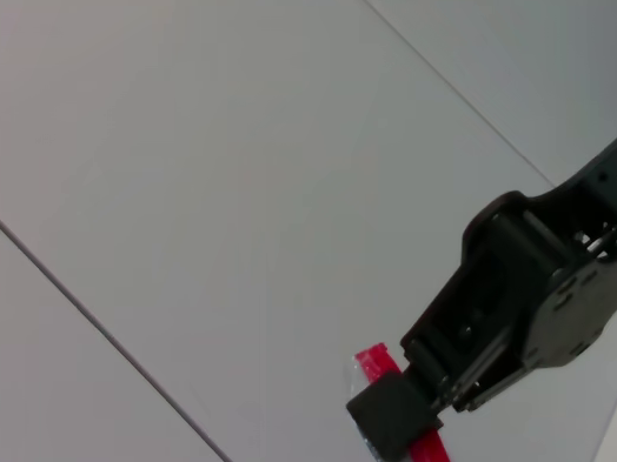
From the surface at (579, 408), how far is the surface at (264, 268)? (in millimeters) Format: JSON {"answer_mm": 271}
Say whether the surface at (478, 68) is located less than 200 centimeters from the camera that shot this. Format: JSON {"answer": true}
